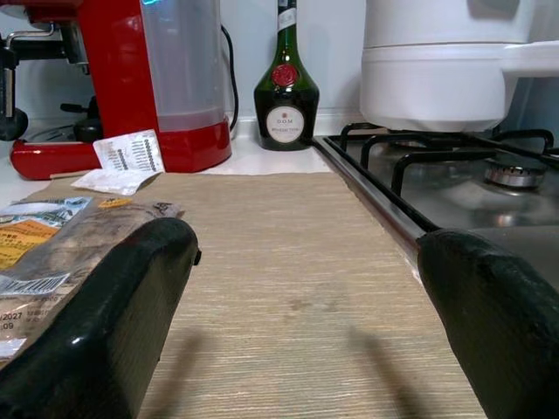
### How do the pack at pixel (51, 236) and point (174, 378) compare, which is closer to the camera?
Point (174, 378)

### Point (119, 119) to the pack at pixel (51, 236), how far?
Roughly 211 millimetres

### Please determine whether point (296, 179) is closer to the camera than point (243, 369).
No

